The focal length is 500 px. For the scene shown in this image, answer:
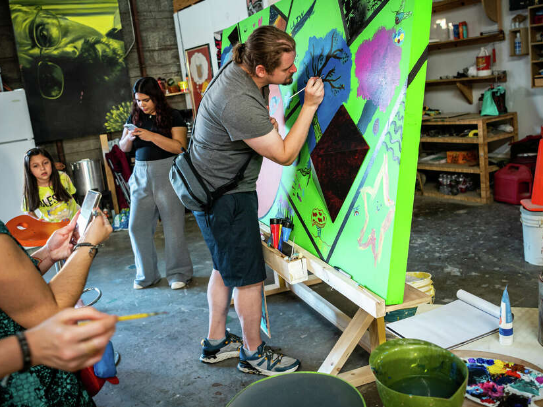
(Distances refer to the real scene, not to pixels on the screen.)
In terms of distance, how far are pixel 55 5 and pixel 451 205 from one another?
5.44 metres

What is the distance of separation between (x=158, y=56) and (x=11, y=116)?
2244 millimetres

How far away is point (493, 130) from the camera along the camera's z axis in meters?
6.04

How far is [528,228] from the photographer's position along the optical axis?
12.0ft

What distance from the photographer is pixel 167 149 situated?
367 cm

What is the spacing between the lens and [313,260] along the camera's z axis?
2.24 m

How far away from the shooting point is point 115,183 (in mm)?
6751

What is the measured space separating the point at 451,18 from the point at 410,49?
5652 mm

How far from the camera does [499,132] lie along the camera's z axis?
5.91 meters

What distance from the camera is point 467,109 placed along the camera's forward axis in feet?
21.5

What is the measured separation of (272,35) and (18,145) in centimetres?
476

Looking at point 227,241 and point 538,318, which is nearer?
point 538,318

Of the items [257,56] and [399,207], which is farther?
[257,56]

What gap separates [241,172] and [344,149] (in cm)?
51

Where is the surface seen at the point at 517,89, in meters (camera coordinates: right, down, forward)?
(2.98, -1.39, 5.93)

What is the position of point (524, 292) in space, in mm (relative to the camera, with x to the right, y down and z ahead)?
(1672, 584, 3277)

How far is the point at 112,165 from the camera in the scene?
6.09 meters

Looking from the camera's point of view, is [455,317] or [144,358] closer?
[455,317]

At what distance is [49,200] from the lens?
11.1 ft

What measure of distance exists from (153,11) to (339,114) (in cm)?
590

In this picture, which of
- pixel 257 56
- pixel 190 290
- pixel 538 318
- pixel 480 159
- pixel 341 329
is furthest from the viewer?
pixel 480 159

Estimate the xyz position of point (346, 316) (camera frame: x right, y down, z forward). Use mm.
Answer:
(427, 641, 2865)

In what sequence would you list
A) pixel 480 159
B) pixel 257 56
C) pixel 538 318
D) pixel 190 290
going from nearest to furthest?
pixel 538 318 < pixel 257 56 < pixel 190 290 < pixel 480 159
